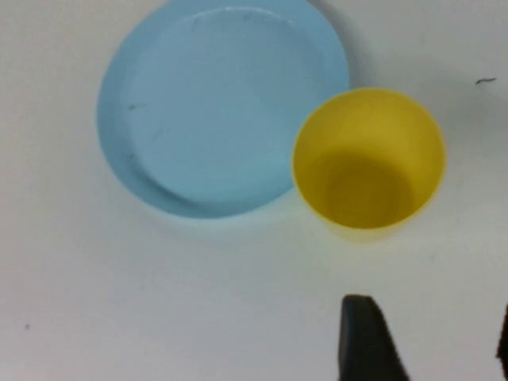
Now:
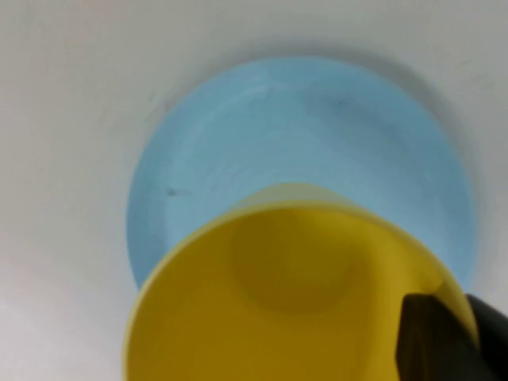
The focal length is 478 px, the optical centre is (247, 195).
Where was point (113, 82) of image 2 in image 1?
[75, 62]
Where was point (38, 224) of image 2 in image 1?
[26, 172]
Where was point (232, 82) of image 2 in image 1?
[158, 36]
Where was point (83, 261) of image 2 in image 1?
[62, 190]
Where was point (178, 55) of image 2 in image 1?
[119, 33]
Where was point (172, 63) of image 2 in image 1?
[116, 39]
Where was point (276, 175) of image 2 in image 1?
[199, 88]
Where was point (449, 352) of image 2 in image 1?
on the gripper
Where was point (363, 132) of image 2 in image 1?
[256, 44]
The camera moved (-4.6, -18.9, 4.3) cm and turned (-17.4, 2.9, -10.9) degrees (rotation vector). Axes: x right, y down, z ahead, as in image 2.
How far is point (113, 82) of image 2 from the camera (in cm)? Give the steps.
Match in image 1: (75, 62)
Lens distortion: small
Without the rotation = (75, 62) rotated by (17.4, -2.9, 10.9) degrees = (66, -160)
Disparity in y = -160 - 82 = -242 px
Pixels from centre = -160 - 195 = -355 px
Depth = (focal length * move down - pixels from centre * move ahead) / disparity = (478 * (-18.9) - (-355) * 4.3) / (-242) = (-9034.2 - (-1526.5)) / (-242) = -7507.7 / (-242) = 31.0 cm
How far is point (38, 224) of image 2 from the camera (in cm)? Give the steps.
Match in image 1: (26, 172)
Lens distortion: small
Without the rotation = (26, 172) rotated by (17.4, -2.9, 10.9) degrees = (1, -32)
Disparity in y = -32 - 224 = -256 px
Pixels from centre = -32 - 195 = -227 px
Depth = (focal length * move down - pixels from centre * move ahead) / disparity = (478 * (-18.9) - (-227) * 4.3) / (-256) = (-9034.2 - (-976.1)) / (-256) = -8058.1 / (-256) = 31.5 cm
